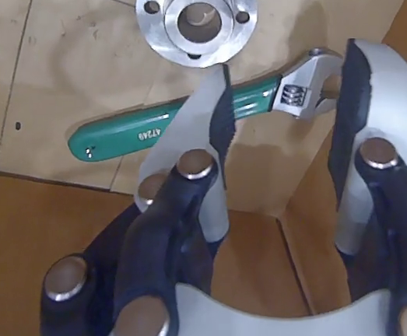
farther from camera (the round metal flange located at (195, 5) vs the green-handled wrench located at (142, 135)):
the green-handled wrench
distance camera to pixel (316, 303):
22 cm
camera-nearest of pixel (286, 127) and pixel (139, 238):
pixel (139, 238)
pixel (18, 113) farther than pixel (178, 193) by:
12 cm
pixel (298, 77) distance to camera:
20 cm
